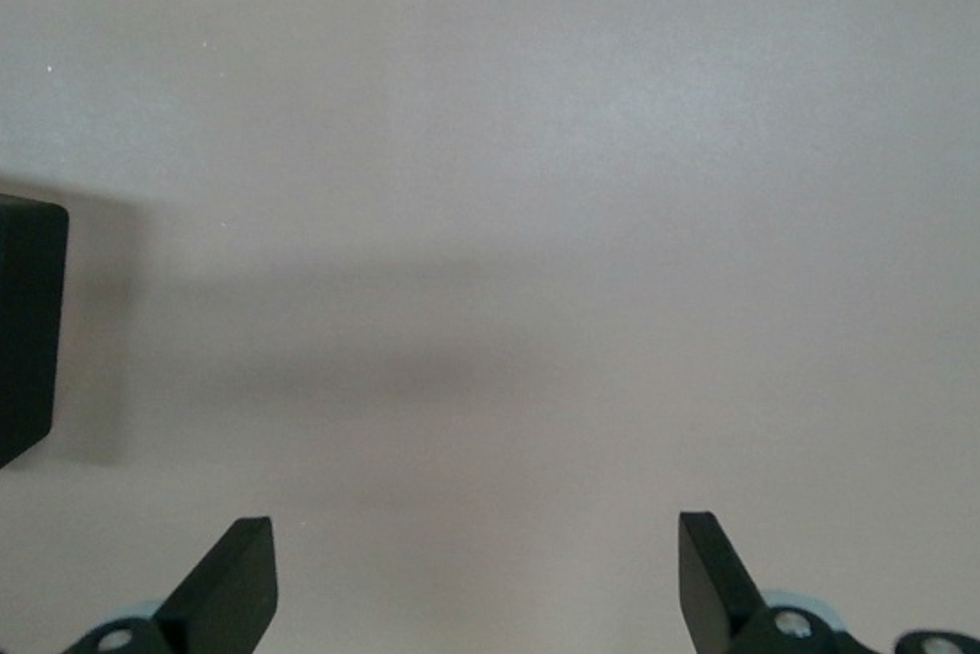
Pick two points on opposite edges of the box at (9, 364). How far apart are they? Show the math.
Real size ~ 22.8 cm
Opposite edges: (9, 196), (9, 461)
Size in the image = 461 - 196 = 265 px
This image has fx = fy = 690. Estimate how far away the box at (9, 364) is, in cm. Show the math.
Distance from the camera = focal length * real size / size in the image = 690 * 22.8 / 265 = 59.4 cm
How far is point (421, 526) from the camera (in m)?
0.66
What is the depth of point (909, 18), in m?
0.58
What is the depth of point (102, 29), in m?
0.59
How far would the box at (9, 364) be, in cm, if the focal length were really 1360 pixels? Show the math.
Distance from the camera = focal length * real size / size in the image = 1360 * 22.8 / 265 = 117.0 cm
